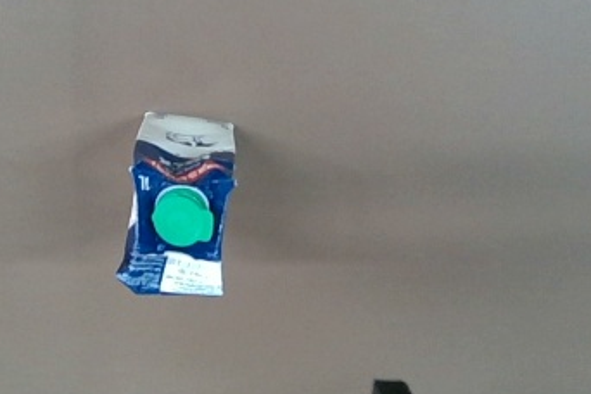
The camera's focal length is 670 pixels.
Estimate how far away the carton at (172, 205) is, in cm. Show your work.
Physical size ≈ 5.4 cm
Edges: (133, 201), (226, 212)
Size in pixels = √((226 - 133)² + (212 - 201)²) = 94 px
Depth = focal length × physical size / size in pixels = 670 × 5.4 / 94 = 38.5 cm
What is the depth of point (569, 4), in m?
0.549
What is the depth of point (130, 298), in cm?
59.8
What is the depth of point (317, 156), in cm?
57.3
